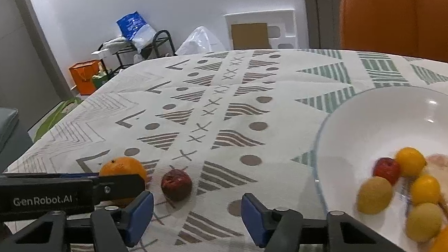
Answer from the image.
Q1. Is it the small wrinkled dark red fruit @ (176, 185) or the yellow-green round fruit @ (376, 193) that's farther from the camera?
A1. The small wrinkled dark red fruit.

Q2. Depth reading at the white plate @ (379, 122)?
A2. 18.5 cm.

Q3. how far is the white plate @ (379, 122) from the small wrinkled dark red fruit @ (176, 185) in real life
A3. 18.7 cm.

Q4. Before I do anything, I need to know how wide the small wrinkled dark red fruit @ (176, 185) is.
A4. 2.5 cm.

